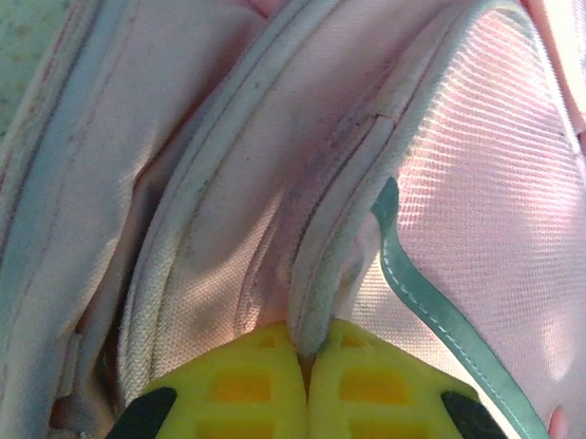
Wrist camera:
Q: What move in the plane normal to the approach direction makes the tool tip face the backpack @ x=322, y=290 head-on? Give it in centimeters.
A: 0.3 to the right; 1.8 up
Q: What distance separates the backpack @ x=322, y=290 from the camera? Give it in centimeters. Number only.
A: 8.3
